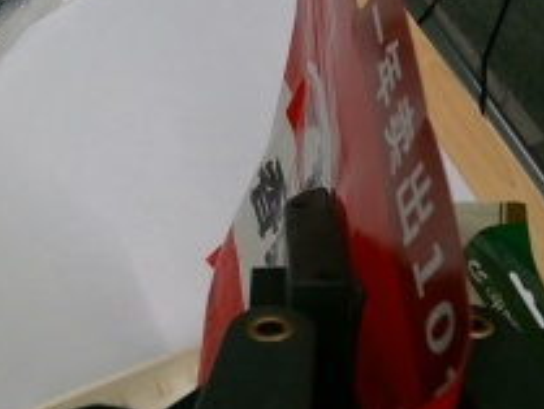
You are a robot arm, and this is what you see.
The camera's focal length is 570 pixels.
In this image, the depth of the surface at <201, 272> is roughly 37.0 centimetres.
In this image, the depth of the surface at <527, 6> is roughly 162.2 centimetres.
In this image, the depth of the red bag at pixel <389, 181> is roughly 7.6 centimetres.
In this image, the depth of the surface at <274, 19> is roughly 47.9 centimetres.
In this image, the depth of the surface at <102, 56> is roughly 42.6 centimetres.
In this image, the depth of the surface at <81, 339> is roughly 33.6 centimetres.
